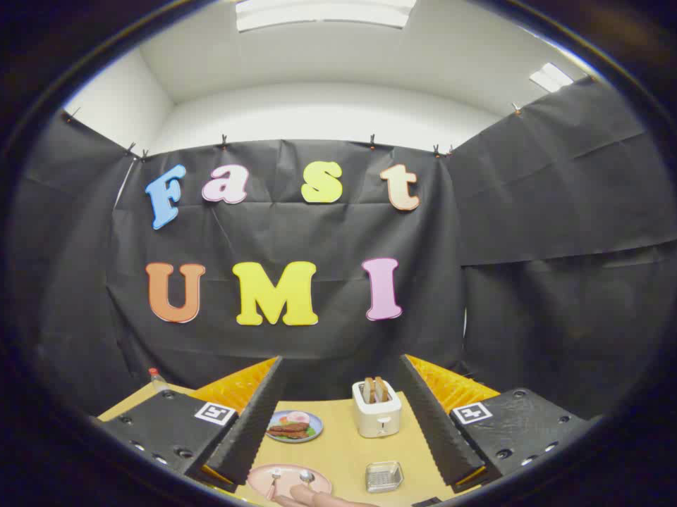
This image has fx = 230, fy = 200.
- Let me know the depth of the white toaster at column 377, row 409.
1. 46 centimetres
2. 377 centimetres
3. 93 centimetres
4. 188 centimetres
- 1. 46 centimetres
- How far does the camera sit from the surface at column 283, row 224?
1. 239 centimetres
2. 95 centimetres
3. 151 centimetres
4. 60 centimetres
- 2. 95 centimetres
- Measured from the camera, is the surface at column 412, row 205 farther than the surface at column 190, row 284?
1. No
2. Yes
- 2. Yes
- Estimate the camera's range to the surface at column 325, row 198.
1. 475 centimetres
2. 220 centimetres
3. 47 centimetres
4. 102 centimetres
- 4. 102 centimetres
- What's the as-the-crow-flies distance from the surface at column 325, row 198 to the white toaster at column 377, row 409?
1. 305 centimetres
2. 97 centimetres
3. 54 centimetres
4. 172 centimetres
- 2. 97 centimetres
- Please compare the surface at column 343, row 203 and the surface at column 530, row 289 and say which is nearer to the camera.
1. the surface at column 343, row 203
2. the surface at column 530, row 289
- 2. the surface at column 530, row 289
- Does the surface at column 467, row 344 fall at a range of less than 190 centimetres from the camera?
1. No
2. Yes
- 2. Yes
